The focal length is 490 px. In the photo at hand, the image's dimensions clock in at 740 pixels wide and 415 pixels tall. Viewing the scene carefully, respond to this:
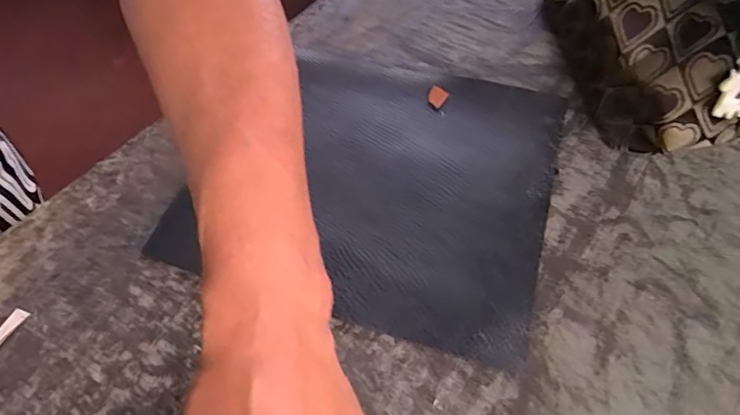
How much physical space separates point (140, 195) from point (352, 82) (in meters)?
0.170

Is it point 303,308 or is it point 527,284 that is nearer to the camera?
point 303,308

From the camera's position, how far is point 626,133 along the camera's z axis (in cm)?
33.3

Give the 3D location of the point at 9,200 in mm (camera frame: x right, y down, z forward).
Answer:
(-362, -7, 494)

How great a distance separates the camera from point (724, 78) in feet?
0.876

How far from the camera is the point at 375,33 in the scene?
412mm

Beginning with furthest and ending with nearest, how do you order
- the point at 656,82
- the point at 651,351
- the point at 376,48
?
the point at 376,48 > the point at 656,82 > the point at 651,351

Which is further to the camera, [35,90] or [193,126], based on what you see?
[35,90]

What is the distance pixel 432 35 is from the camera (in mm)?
411

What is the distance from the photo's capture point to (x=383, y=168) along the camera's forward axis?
329 millimetres

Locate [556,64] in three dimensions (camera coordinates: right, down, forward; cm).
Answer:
(14.7, -11.3, 38.8)

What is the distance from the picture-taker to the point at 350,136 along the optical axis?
1.138ft

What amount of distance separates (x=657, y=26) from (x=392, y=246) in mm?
202

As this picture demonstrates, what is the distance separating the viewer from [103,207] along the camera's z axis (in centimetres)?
31.3

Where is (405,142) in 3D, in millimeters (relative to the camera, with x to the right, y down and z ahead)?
(25, -46, 344)

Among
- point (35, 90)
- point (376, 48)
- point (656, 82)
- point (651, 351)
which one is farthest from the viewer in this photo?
point (35, 90)

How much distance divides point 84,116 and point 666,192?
82.39 inches

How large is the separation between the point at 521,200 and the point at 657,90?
10.2 cm

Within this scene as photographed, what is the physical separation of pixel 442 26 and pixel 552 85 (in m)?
0.107

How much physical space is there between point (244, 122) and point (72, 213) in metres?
0.176

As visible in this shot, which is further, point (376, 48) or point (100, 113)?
point (100, 113)

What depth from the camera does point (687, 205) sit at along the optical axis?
31.5 cm

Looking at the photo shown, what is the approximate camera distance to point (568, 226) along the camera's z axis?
0.306 m
